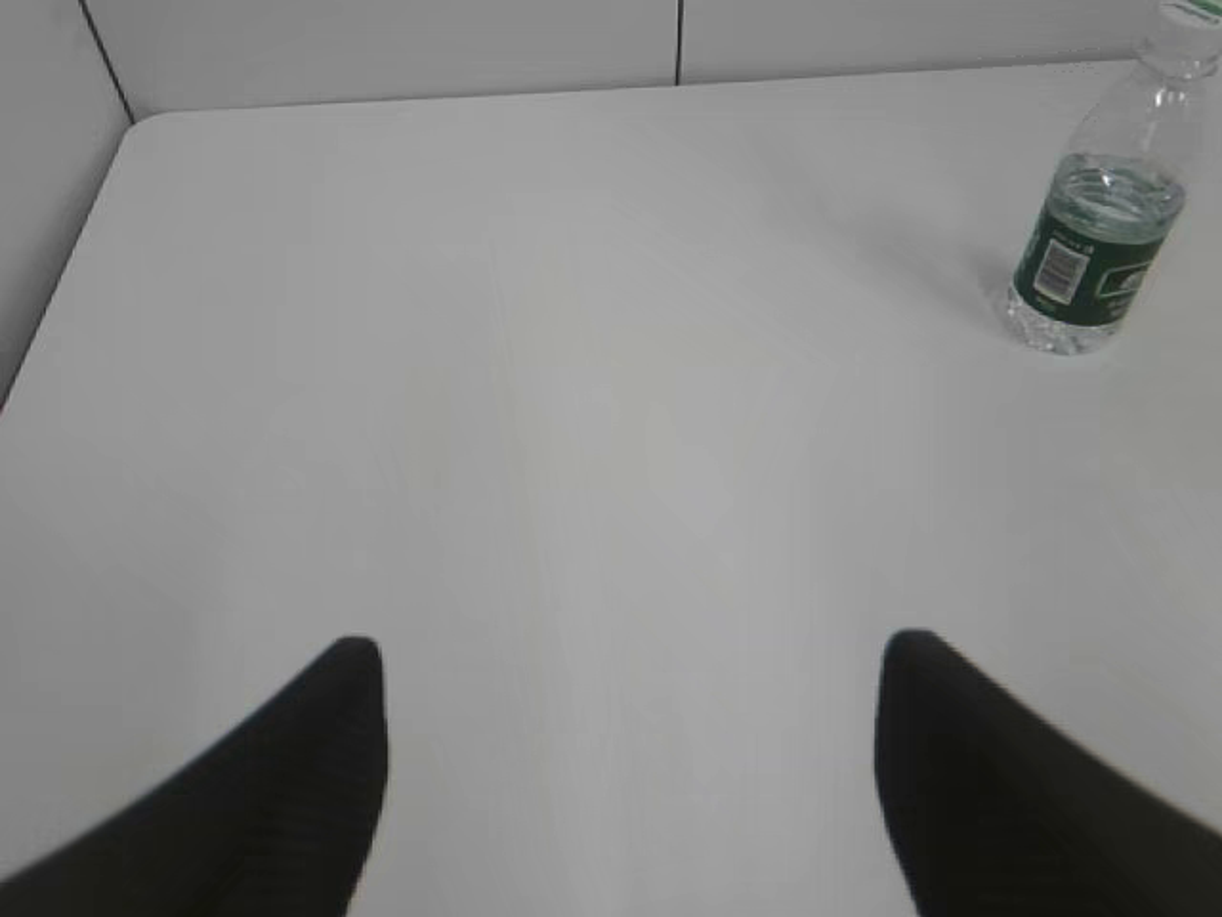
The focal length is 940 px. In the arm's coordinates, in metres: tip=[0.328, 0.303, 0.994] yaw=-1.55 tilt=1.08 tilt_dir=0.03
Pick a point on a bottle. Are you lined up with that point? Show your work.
Bottle: at (1114, 205)
Going straight down, the gripper lands: below the image
Offset right in the image ≈ 0.232 m
Offset up in the image ≈ 0.325 m
Image right, in the arm's axes = (cos(yaw), sin(yaw)) = (cos(-1.55), sin(-1.55)) = (0.021, -1.000)
Image up, in the arm's axes = (-sin(yaw), cos(yaw)) = (1.000, 0.021)
Move = offset right * image right + offset up * image up = 0.232 * (0.021, -1.000) + 0.325 * (1.000, 0.021) = (0.330, -0.225) m
New position = tip + move = (0.328, 0.303) + (0.330, -0.225) = (0.658, 0.078) m
Distance to move = sqrt(0.330^2 + (-0.225)^2) = 0.399 m
Lined up (within 0.02 m)? 0.399 >= 0.02, so no
